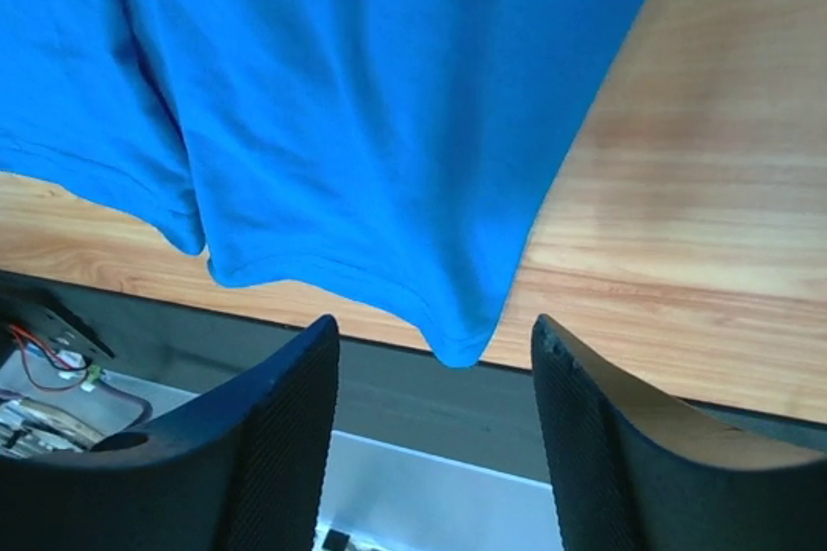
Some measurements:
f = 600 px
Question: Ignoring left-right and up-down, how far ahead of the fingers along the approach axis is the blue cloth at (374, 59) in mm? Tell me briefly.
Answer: Looks like 37 mm.

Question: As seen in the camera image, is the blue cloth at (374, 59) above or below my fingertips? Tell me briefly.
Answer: The blue cloth at (374, 59) appears above the fingertips in the camera image.

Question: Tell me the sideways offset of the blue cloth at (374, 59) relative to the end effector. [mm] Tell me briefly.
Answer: 14 mm left, more or less.

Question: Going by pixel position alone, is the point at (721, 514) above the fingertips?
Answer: No.

